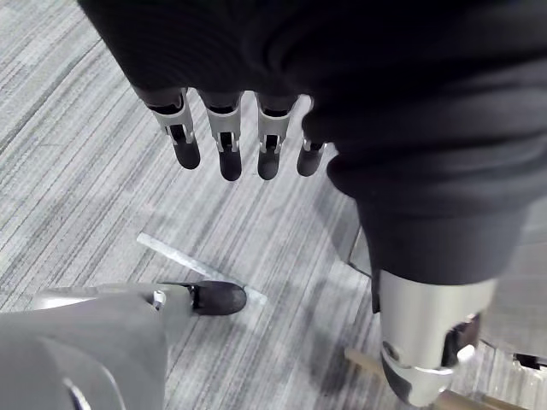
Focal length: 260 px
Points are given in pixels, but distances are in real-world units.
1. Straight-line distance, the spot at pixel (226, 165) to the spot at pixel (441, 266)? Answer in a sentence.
In the real scene, the spot at pixel (226, 165) and the spot at pixel (441, 266) are separated by 14.7 centimeters, point to point.
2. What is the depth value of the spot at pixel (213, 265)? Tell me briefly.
The spot at pixel (213, 265) sits 55.3 centimeters from the camera.
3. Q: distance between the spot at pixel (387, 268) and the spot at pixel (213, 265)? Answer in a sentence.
The estimated distance from the spot at pixel (213, 265) to the spot at pixel (387, 268) is 52.2 centimeters.
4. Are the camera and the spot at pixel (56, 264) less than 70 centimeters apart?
Yes.
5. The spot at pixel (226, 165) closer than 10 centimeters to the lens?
No.
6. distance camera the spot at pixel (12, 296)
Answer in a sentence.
The camera is separated from the spot at pixel (12, 296) by 45.7 centimeters.
